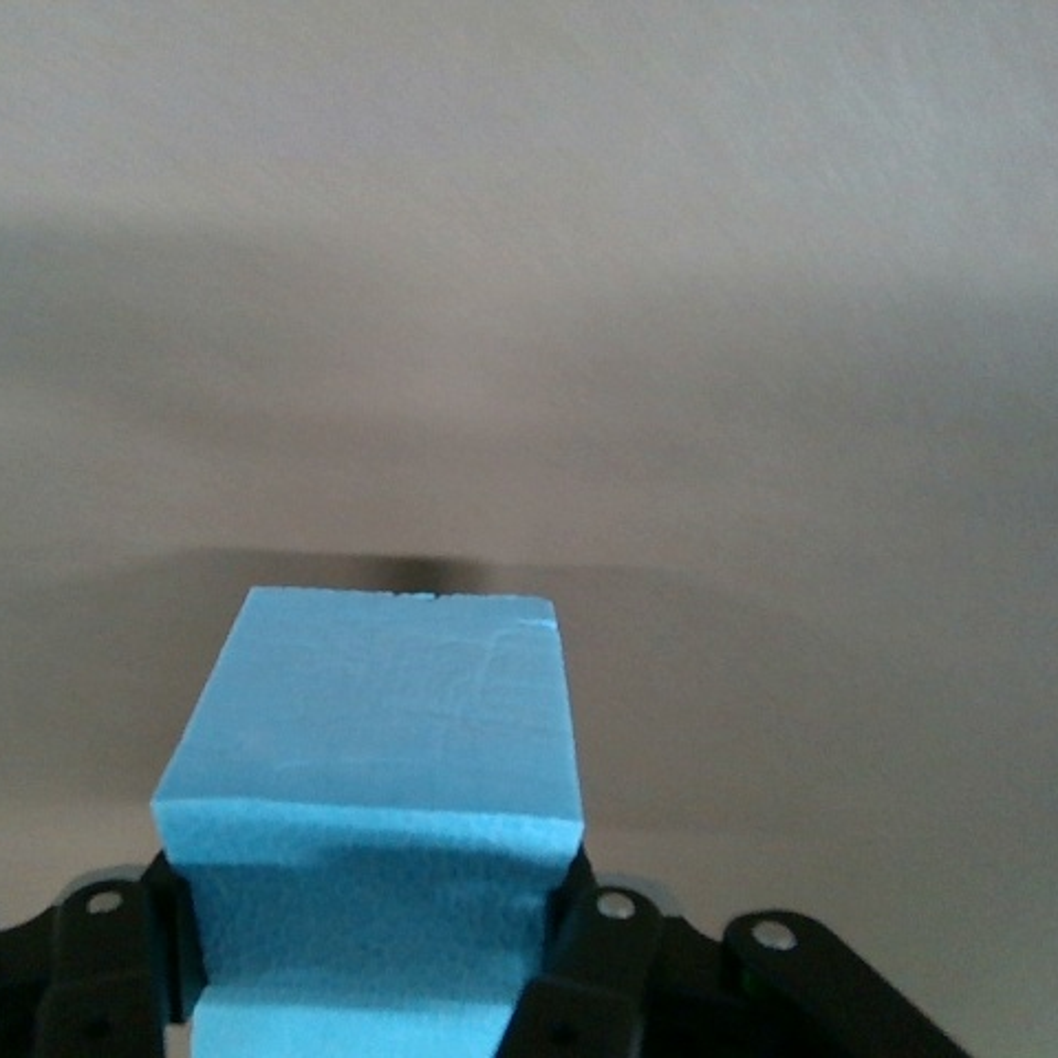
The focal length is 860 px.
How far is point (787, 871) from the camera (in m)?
0.224
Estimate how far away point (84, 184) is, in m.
0.166
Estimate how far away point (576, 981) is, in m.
0.094
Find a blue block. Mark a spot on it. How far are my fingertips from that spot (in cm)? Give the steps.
Where the fingertips would meet: at (385, 861), depth ~ 16.4 cm
Blue block: at (371, 816), depth ~ 11.4 cm
Ahead = object depth - fingertip depth = 11.4 - 16.4 = -5.0 cm
Right of the fingertips ~ 0.1 cm
Down from the fingertips ~ -2.5 cm
Straight-line distance = sqrt(ahead**2 + right**2 + down**2) = sqrt((-5.0)**2 + 0.1**2 + (-2.5)**2) = 5.6 cm
